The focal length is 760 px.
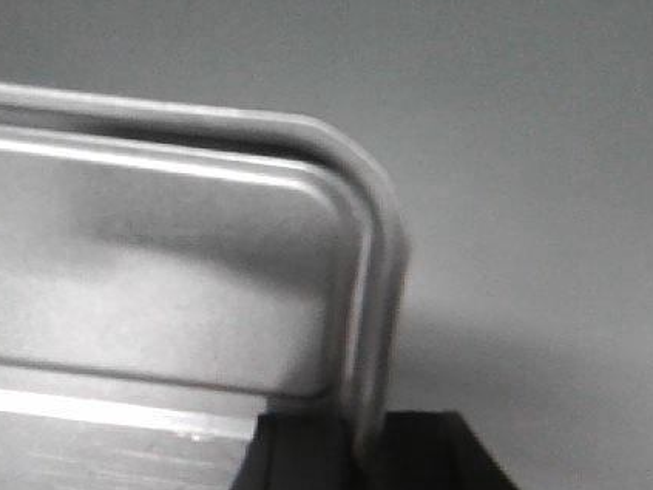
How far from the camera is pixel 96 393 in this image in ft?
0.426

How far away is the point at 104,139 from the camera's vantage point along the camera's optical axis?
0.119 meters

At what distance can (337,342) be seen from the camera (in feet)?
0.398

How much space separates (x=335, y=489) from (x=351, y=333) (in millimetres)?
33

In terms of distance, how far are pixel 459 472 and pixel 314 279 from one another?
3.9 cm

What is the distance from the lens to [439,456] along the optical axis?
0.099 m

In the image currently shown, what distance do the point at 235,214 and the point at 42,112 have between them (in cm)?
3.3

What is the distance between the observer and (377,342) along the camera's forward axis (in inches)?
4.70

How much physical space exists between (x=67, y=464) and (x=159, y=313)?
33 mm

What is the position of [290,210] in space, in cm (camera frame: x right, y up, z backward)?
(-0.5, 0.5, -11.7)

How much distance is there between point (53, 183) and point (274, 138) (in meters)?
0.035

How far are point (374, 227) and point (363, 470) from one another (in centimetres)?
3.7

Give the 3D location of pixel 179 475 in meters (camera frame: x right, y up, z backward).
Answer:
(-0.025, -0.039, -0.130)

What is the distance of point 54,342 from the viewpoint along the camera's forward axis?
0.128 m

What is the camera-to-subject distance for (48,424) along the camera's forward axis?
0.132 metres

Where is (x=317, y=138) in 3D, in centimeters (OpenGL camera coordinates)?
(-0.1, 1.6, -11.7)

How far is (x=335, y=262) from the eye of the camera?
0.394 feet

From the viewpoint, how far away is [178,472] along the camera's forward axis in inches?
5.12
